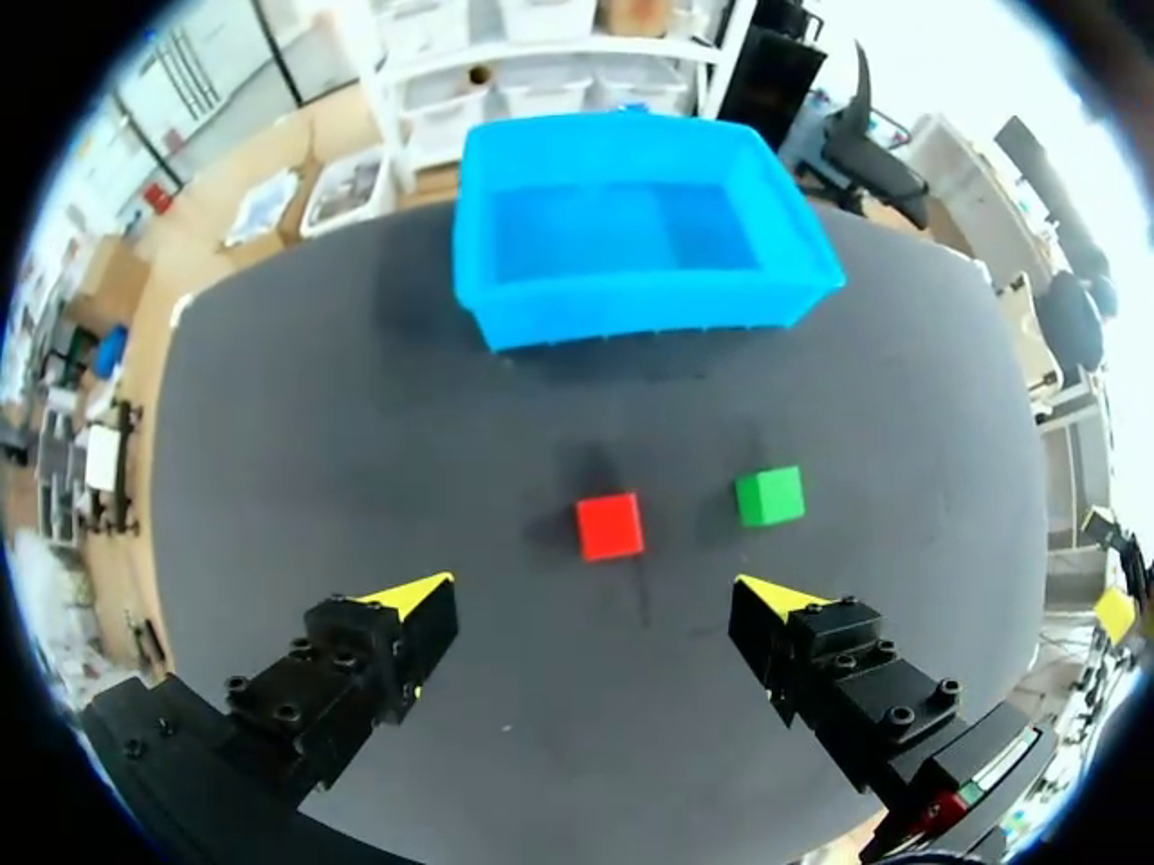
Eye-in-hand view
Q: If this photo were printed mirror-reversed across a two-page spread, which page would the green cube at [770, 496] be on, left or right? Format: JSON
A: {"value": "left"}
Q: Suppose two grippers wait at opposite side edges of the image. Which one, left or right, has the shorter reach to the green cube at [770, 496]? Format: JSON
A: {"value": "right"}
